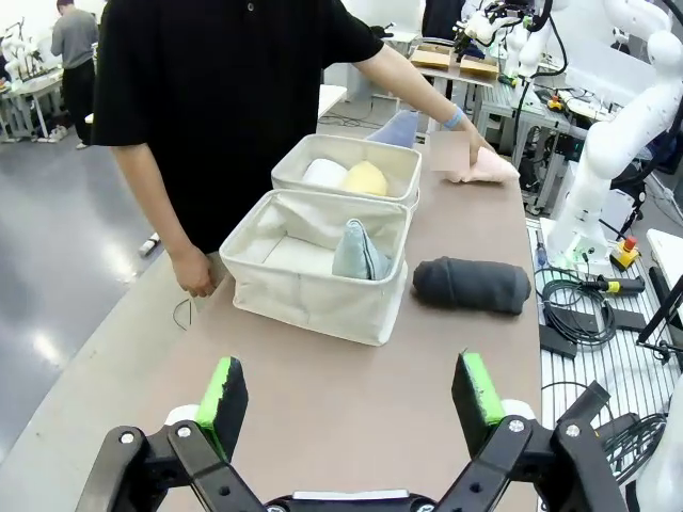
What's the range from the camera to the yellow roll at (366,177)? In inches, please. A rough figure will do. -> roughly 34 in
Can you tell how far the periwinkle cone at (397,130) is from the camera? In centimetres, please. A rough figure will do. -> roughly 94 cm
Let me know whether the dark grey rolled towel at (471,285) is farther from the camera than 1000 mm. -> no
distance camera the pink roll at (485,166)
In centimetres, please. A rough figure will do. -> roughly 99 cm
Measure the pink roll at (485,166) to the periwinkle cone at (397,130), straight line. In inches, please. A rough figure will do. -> roughly 11 in
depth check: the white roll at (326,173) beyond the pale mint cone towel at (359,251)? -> yes
